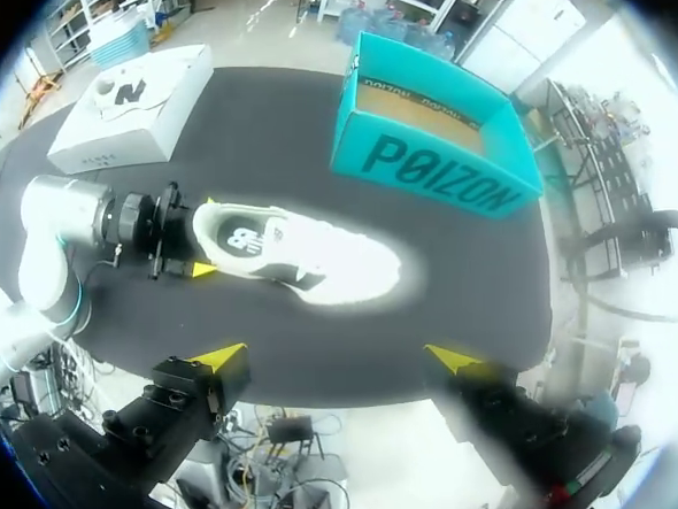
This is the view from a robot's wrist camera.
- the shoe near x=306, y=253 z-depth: 28.8 cm
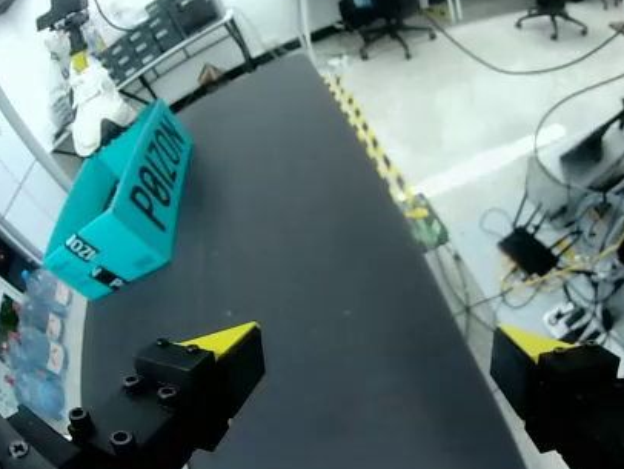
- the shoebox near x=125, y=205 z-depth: 49.0 cm
